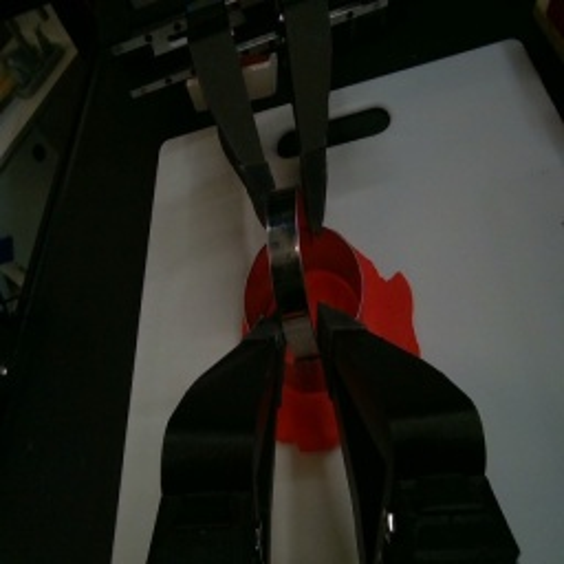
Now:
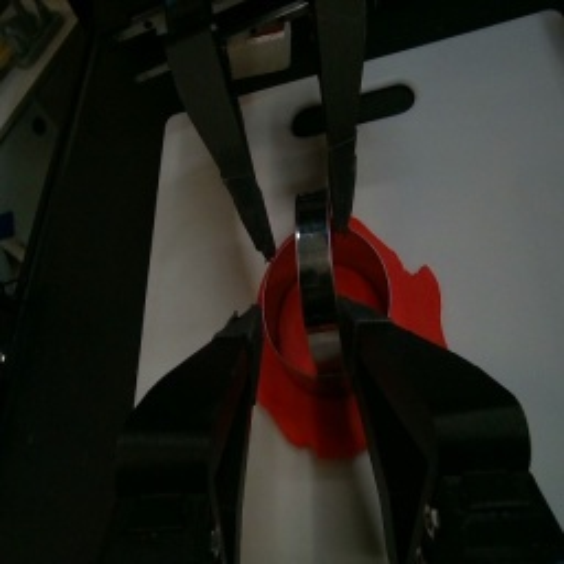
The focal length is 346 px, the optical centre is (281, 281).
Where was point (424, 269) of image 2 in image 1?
[397, 276]
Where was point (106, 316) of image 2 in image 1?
[103, 328]
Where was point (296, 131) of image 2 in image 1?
[281, 152]
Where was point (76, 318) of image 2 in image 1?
[74, 331]
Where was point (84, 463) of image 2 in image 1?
[82, 467]
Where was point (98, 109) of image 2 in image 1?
[96, 135]
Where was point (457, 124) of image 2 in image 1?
[429, 143]
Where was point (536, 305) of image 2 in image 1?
[500, 305]
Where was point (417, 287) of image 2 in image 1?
[391, 292]
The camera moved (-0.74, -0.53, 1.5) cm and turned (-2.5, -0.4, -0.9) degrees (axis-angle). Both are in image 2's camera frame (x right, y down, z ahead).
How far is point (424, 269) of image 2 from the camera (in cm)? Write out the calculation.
In image 1: (397, 276)
Lens distortion: small
With the camera's turn undone = (397, 276) rotated by (2.5, 0.4, 0.9) degrees = (400, 263)
Disparity in x = 400 − 424 = -24 px
Pixels from centre = 400 − 281 = 119 px
Depth = (focal length × move right − pixels from centre × move ahead) ÷ disparity = (346 × (-0.74) − 119 × 1.5) ÷ (-24) = (-256.04 − 178.5) ÷ (-24) = -434.54 ÷ (-24) = 18.1 cm
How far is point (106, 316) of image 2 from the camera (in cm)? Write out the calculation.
In image 1: (103, 328)
Lens distortion: small, but non-square pixels can throw off triangulation
Depth by eye ≈ 23.5 cm
